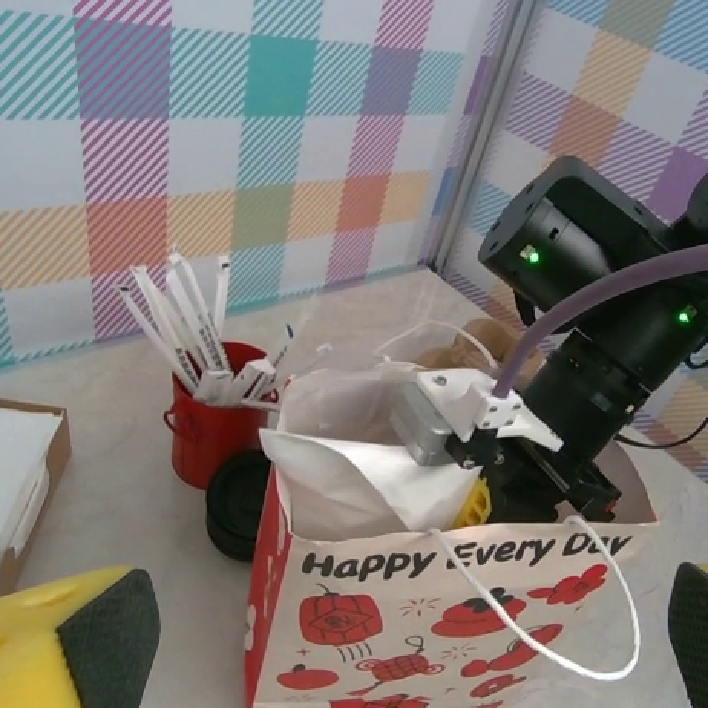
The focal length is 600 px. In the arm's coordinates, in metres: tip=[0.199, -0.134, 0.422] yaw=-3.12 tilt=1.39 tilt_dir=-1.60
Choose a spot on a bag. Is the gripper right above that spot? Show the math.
Bag: pixel (432, 644)
Going straight down, the gripper lands: below the picture
Gap right in the picture ≈ 0.085 m
Gap up in the picture ≈ 0.137 m
Picture right, in the arm's axes = (cos(yaw), sin(yaw)) = (cos(-3.12), sin(-3.12)) = (-1.000, -0.022)
Picture up, in the arm's axes = (-sin(yaw), cos(yaw)) = (0.022, -1.000)
Move = gap right × picture right + gap up × picture up = 0.085 × (-1.000, -0.022) + 0.137 × (0.022, -1.000) = (-0.082, -0.139) m
Target = tip + move = (0.199, -0.134) + (-0.082, -0.139) = (0.117, -0.273) m
Length of the move = √((-0.082)² + (-0.139)²) = 0.161 m
Lined up (within 0.02 m)? 0.161 ≥ 0.02, so no
